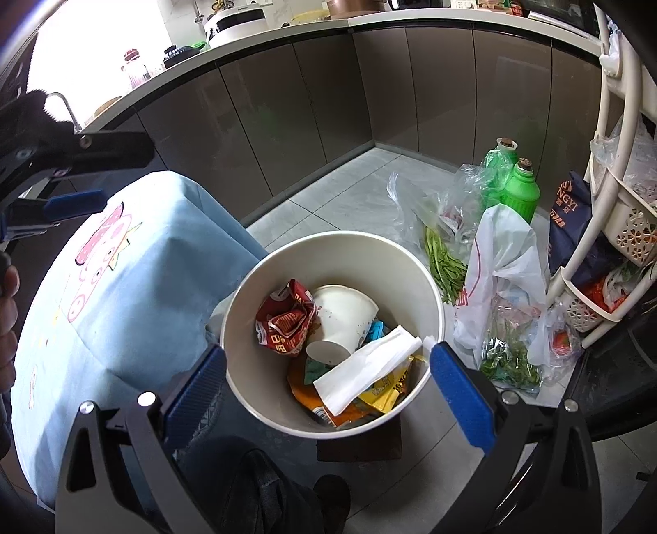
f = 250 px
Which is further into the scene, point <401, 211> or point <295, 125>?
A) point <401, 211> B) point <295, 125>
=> B
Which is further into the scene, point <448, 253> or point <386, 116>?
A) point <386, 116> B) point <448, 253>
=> A
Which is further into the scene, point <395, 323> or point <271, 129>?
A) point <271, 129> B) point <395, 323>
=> A
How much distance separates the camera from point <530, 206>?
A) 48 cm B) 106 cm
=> A
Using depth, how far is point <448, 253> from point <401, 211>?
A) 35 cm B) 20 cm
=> B
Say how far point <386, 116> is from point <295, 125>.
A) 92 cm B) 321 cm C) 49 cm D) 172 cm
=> C
